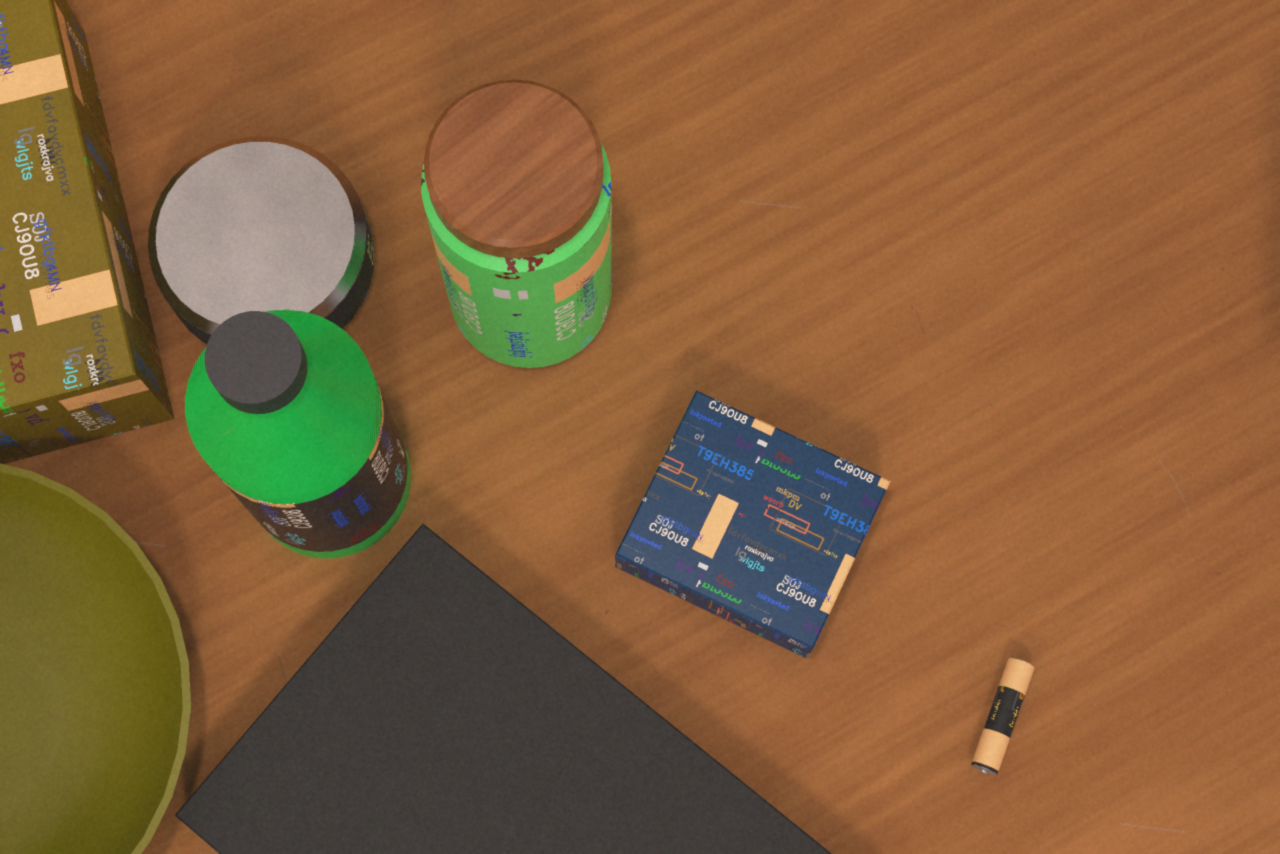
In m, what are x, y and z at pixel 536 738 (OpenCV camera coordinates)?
(-0.038, 0.115, 0.732)

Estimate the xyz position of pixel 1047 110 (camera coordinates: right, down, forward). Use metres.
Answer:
(0.169, -0.132, 0.822)

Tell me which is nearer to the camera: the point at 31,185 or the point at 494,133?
the point at 494,133

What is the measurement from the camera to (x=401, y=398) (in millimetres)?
788

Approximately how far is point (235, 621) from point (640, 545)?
161 millimetres

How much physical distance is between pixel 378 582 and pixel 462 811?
9.1 cm

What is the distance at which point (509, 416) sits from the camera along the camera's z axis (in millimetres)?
787

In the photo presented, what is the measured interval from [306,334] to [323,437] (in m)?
0.03

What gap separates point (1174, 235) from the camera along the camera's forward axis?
809mm

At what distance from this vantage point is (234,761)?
2.390 feet

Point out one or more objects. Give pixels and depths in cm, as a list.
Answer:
- box (751,524): 74.9 cm
- bottle (299,431): 63.8 cm

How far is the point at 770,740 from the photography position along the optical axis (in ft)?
2.48

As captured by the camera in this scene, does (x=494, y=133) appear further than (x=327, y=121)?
No

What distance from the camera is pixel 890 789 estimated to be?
0.75m

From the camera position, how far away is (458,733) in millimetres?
732

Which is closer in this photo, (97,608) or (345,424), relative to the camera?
(345,424)

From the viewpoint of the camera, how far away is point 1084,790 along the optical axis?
75.4cm

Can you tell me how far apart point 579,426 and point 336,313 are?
0.10 meters
